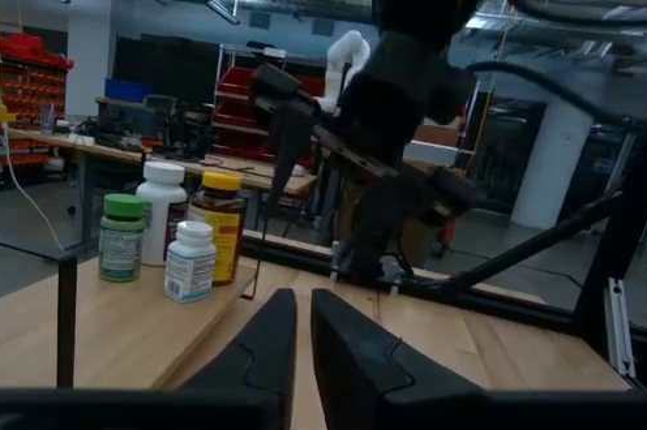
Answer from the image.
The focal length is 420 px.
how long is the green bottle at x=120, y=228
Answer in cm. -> About 9.9 cm, I think.
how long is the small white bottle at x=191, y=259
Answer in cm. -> About 8.8 cm, I think.
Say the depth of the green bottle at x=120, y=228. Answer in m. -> Somewhere near 0.469 m.
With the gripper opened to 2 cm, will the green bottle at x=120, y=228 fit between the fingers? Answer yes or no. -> No.
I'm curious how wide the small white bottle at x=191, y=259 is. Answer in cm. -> Close to 5.1 cm.
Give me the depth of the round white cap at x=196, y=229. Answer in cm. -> About 45.2 cm.
